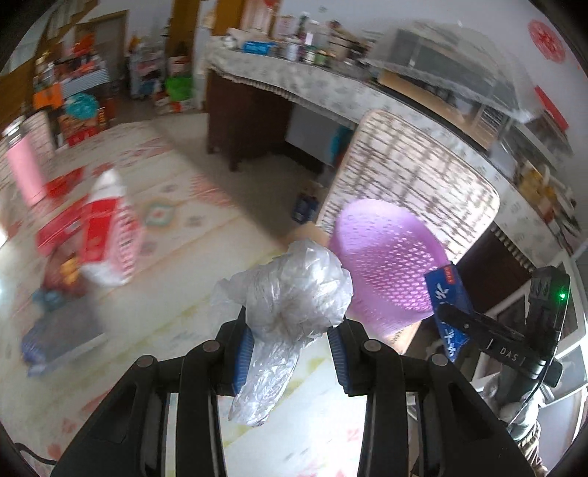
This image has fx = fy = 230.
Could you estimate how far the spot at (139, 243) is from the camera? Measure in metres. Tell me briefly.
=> That's 0.240 meters.
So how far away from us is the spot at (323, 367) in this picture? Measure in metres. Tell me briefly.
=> It's roughly 0.198 meters from the lens.
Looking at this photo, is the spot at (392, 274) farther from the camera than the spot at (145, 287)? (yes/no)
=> yes
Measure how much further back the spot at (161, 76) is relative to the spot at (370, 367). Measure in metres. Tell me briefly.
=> The gap is 2.403 meters.
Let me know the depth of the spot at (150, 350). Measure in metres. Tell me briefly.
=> The depth is 0.170 meters.
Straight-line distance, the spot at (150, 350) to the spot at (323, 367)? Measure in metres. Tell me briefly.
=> 0.173 meters or so.
